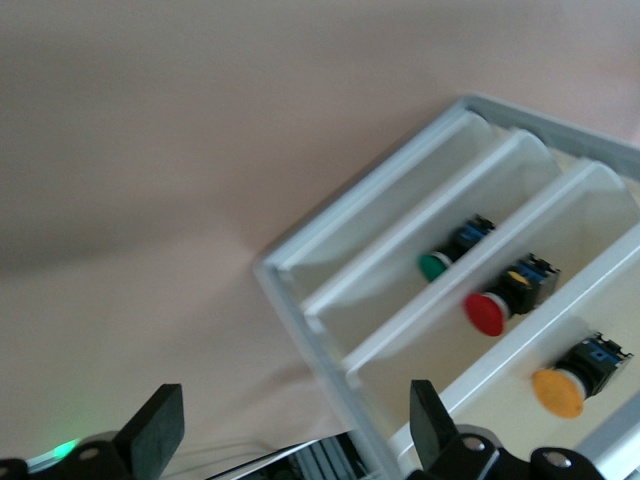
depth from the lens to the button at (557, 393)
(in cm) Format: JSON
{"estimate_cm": 29.2}
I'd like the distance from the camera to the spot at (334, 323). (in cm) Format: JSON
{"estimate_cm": 35.0}
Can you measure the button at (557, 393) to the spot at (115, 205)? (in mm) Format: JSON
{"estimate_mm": 374}
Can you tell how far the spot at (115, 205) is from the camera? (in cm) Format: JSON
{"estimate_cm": 30.8}
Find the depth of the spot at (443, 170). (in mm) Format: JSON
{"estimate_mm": 395}
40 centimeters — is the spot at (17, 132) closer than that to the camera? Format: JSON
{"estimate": true}
